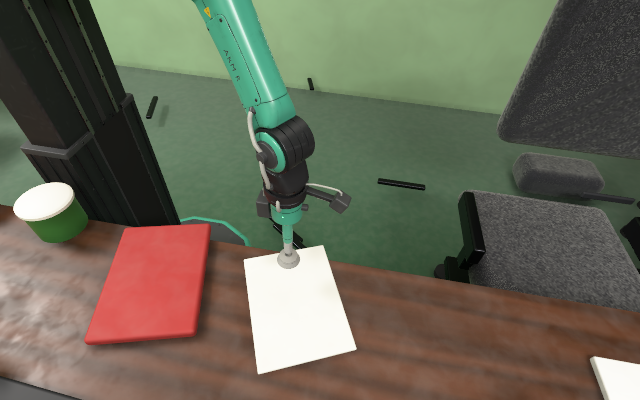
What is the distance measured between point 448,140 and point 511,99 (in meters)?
1.477

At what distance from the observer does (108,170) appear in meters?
0.896

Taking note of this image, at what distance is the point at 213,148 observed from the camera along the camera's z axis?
2.237m

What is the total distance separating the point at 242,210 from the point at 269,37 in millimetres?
1469

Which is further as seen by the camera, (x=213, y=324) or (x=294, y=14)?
(x=294, y=14)

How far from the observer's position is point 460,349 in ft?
2.082

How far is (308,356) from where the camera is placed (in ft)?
1.992

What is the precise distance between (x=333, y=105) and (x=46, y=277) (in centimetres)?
227.7

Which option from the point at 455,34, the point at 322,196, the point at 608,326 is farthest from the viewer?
the point at 455,34

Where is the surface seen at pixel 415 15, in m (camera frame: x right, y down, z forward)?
(0.646, -1.249, 2.313)

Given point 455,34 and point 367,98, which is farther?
point 367,98

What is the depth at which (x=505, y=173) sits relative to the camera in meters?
2.202

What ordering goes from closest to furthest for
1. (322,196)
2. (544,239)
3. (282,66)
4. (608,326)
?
(322,196)
(608,326)
(544,239)
(282,66)

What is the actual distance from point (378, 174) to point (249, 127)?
1.760 m

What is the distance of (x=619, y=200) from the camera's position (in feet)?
5.827

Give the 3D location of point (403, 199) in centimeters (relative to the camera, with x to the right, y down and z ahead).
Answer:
(48.7, -0.3, 199.3)

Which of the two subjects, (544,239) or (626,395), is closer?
(626,395)

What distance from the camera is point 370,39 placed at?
247.1cm

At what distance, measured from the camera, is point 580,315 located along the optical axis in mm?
694

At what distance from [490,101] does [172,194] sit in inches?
93.87

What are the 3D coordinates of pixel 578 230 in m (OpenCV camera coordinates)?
(0.860, 0.101, 1.137)

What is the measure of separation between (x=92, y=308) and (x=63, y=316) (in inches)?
1.92

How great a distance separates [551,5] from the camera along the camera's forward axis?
214.6cm
